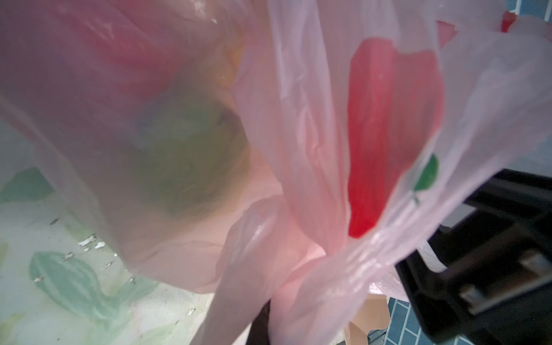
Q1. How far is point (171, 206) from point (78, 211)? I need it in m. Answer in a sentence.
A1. Measured point to point, point (171, 206) and point (78, 211) are 0.053 m apart.

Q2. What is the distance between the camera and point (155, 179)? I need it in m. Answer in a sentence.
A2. The estimated depth of point (155, 179) from the camera is 0.143 m.

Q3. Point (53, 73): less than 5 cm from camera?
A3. No.

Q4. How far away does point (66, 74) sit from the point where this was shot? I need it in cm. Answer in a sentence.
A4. The distance between the lens and point (66, 74) is 10.7 cm.

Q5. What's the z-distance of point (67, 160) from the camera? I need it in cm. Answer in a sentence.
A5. From the lens, point (67, 160) is about 11.4 cm away.

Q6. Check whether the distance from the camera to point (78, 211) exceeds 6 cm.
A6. Yes.

